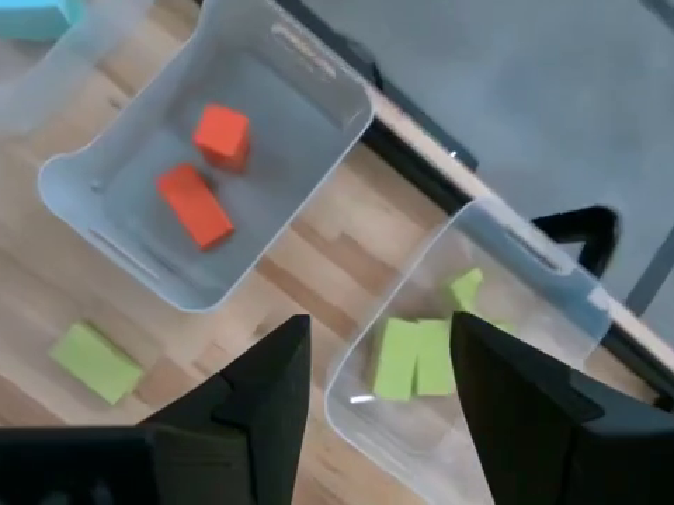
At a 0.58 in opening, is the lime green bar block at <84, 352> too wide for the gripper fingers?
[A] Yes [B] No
[A]
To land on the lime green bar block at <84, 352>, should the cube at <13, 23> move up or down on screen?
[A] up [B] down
[B]
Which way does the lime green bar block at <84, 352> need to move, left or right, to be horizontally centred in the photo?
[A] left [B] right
[B]
